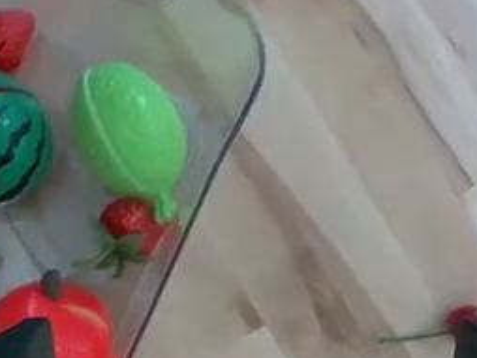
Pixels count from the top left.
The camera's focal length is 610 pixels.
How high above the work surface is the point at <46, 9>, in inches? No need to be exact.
Its height is 0in.
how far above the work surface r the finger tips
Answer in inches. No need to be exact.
The drop is 9in.
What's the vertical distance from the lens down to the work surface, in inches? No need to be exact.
It's 13in up.
